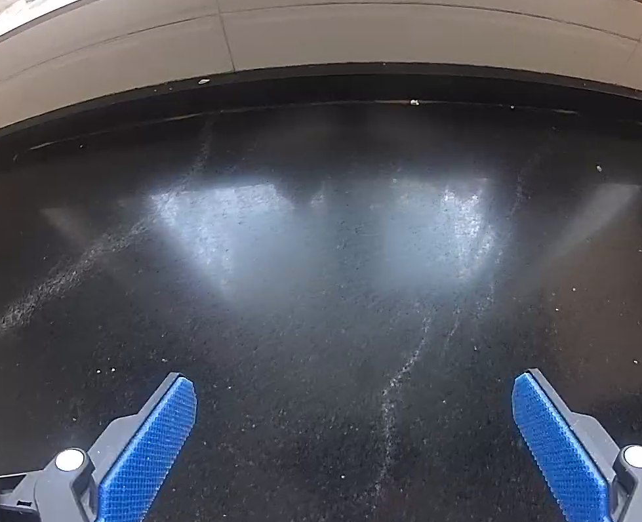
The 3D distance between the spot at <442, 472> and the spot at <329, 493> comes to 9 cm.
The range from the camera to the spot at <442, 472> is 27 cm.
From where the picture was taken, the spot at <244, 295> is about 33 cm away.
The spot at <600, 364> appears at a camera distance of 29 cm.
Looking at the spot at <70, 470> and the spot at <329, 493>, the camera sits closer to the spot at <70, 470>.
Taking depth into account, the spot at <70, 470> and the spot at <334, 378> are 25 cm apart.
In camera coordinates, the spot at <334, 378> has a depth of 30 cm.
